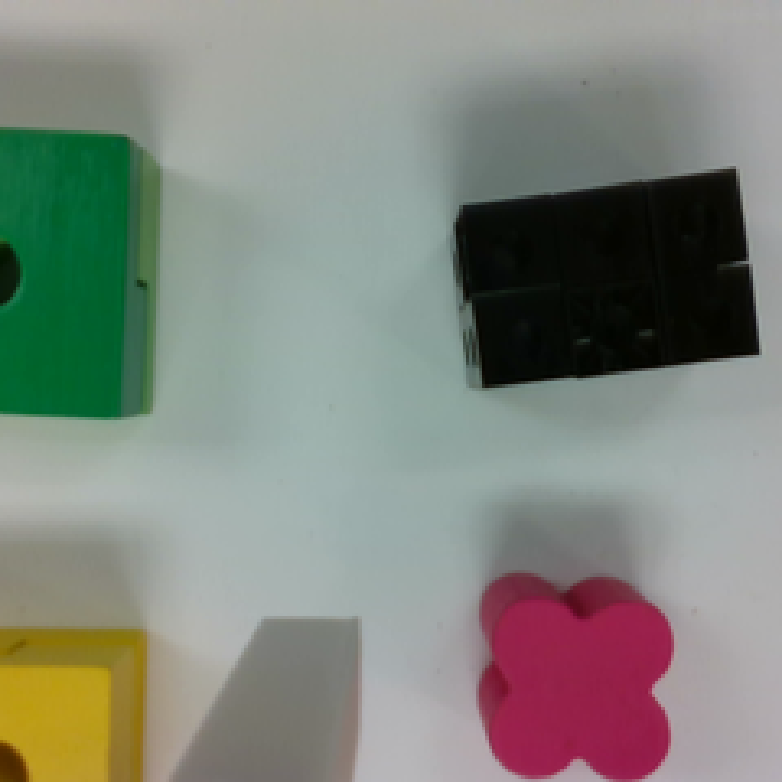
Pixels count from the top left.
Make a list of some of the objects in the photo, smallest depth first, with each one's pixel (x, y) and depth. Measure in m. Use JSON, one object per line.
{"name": "black block", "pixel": [640, 275], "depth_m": 0.206}
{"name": "pink flower-shaped block", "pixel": [575, 672], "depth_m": 0.219}

